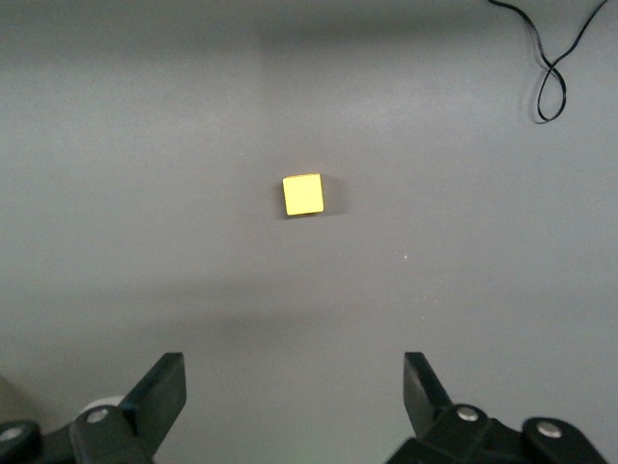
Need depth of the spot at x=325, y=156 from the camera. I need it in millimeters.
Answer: About 544 mm.
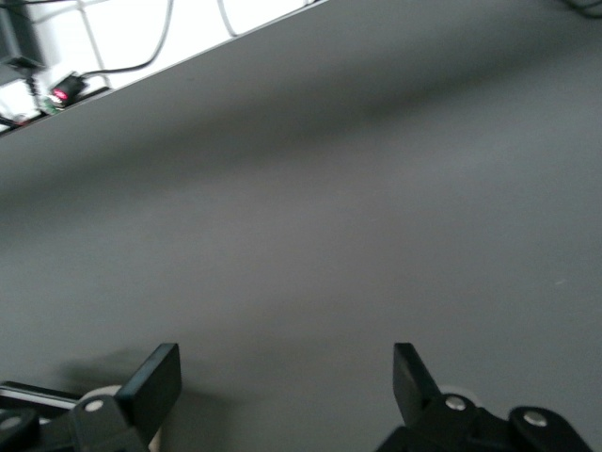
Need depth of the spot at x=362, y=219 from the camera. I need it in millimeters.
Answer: About 568 mm.
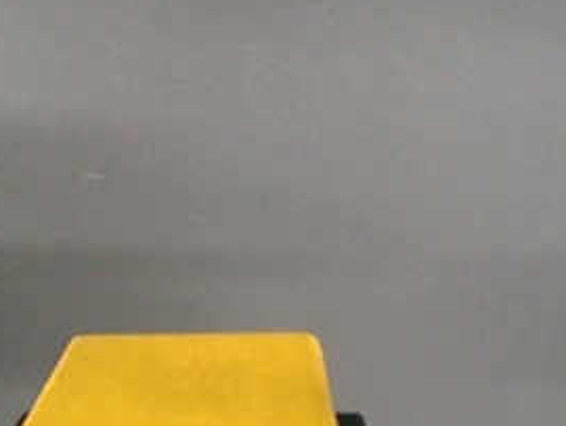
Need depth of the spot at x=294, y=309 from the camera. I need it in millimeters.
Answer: About 361 mm.
